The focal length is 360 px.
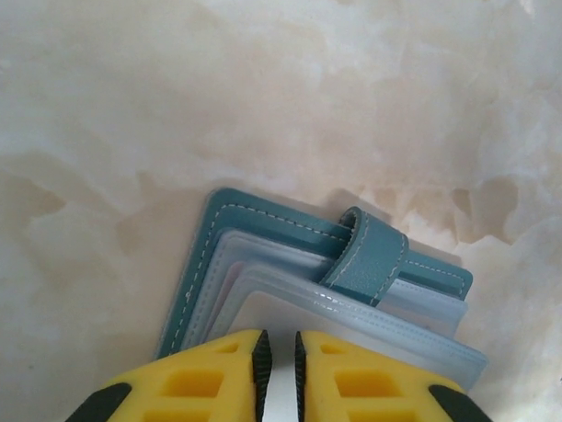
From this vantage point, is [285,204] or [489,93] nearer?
[285,204]

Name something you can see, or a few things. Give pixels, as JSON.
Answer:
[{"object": "clear pocket leaf", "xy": [356, 309]}]

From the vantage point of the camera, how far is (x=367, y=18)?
4.07 inches

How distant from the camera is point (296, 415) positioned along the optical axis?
110 mm

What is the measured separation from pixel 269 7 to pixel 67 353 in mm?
96

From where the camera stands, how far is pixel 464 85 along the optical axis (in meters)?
0.125

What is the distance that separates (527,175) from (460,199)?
41 millimetres

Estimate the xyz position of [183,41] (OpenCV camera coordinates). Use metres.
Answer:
(-0.022, -0.039, 0.083)

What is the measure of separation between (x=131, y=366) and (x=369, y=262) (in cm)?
6.9

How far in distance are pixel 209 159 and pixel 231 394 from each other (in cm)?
5.3

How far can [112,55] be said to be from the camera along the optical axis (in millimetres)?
77

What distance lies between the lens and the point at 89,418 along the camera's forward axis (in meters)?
0.054

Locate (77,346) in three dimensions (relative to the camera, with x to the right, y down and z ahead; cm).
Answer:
(-4.7, 3.1, 8.2)

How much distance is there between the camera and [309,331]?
0.088m

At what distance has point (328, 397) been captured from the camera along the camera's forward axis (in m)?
0.060

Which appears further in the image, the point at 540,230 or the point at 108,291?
the point at 540,230

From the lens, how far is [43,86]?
0.236 feet

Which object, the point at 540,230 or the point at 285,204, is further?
the point at 540,230
